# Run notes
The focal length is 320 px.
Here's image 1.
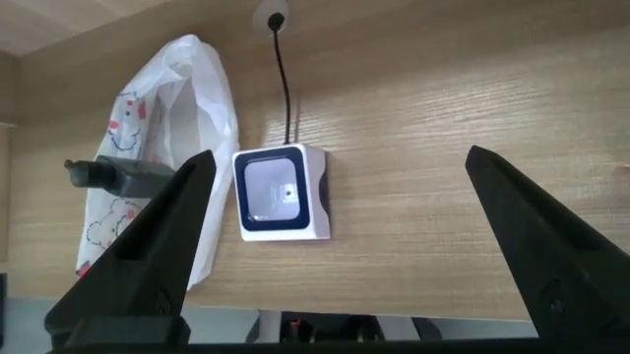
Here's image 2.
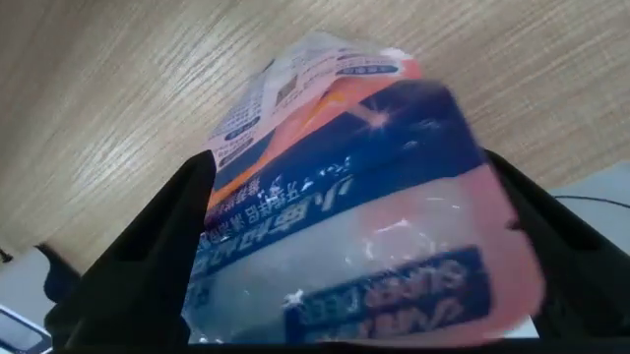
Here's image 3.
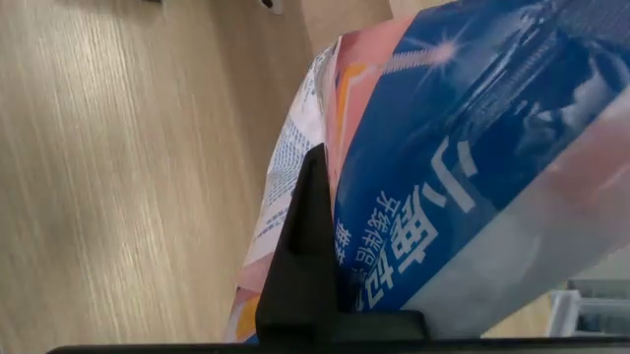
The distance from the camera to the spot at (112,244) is 32.3 centimeters.
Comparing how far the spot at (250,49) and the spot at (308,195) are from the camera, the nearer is the spot at (308,195).
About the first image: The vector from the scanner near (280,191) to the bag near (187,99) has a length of 23.7 centimeters.
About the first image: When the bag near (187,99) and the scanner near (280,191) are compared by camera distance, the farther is the bag.
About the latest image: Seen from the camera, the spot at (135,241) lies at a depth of 33.8 centimeters.
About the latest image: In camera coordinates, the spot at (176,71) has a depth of 41.0 centimeters.
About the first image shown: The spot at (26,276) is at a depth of 57.8 centimeters.
